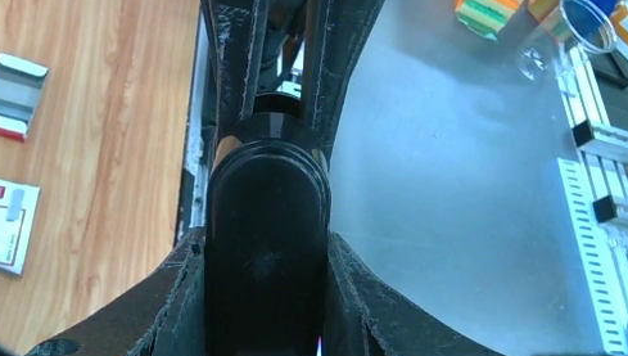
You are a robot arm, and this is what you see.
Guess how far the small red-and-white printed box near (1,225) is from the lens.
The distance from the camera to the small red-and-white printed box near (1,225) is 37.4 centimeters.
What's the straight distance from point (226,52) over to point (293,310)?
The distance from point (226,52) to point (293,310) is 6.1 centimeters.
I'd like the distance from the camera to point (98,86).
Point (98,86) lies at roughly 46.7 centimeters from the camera.
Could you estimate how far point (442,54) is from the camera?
The camera sees point (442,54) at a depth of 70.6 centimeters.
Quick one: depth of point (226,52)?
In this image, the depth of point (226,52) is roughly 12.8 centimeters.
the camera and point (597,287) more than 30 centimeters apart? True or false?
True
